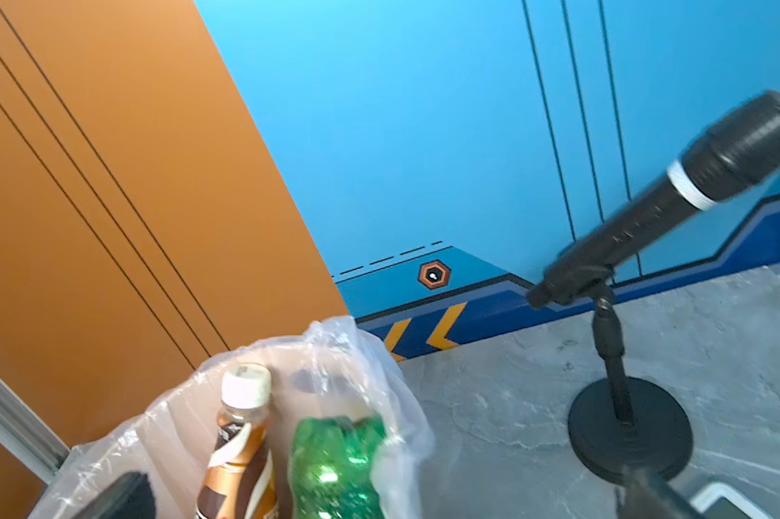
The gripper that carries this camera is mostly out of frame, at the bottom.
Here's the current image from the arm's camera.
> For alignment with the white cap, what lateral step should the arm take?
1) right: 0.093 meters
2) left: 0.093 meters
2) left: 0.093 meters
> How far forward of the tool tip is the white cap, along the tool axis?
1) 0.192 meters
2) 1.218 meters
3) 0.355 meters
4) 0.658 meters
1) 0.192 meters
